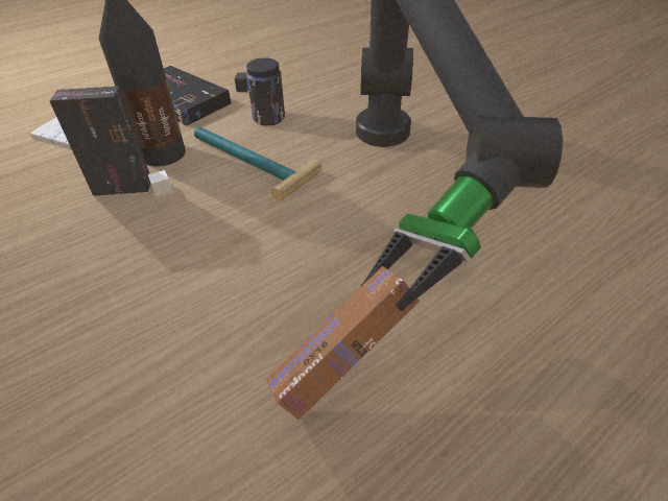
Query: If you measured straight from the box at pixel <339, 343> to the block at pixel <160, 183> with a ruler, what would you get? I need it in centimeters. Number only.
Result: 50.6
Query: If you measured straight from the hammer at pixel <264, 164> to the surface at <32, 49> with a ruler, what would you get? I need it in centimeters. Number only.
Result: 95.6
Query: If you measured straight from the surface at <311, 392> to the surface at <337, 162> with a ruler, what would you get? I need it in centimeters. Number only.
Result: 52.5
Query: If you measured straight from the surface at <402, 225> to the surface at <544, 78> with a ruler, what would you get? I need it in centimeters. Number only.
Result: 81.0
